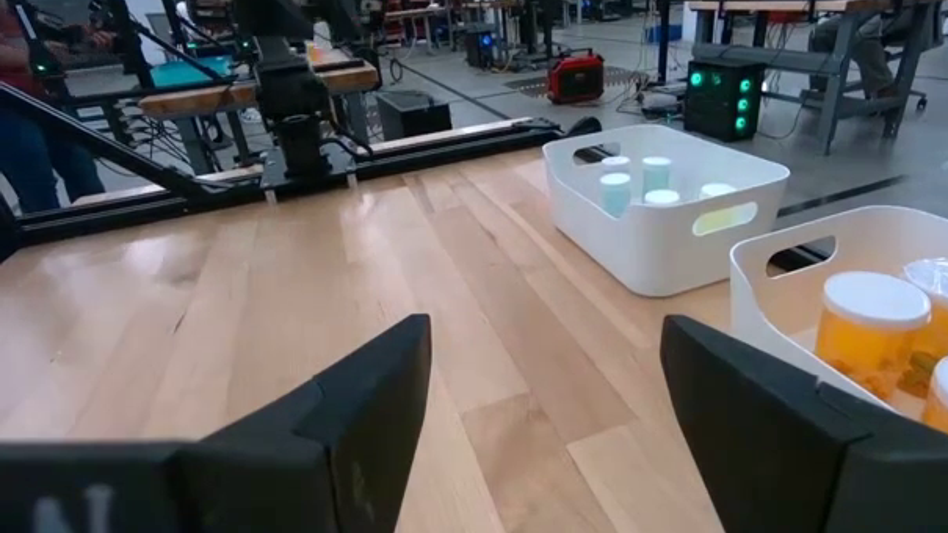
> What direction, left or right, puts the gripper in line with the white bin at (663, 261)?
right
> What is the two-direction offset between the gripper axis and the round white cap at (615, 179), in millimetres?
96 to the right, 43 down
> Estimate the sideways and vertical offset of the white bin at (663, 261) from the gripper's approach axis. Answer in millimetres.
110 to the right, 80 down
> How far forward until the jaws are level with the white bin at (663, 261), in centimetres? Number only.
25.8
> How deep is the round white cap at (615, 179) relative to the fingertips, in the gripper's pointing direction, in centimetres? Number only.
37.4
